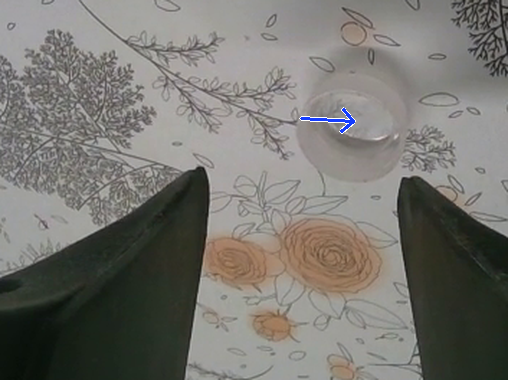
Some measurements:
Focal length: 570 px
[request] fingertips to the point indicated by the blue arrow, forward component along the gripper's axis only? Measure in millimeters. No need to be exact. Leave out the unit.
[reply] 31
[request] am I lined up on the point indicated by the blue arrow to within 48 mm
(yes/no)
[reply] Yes
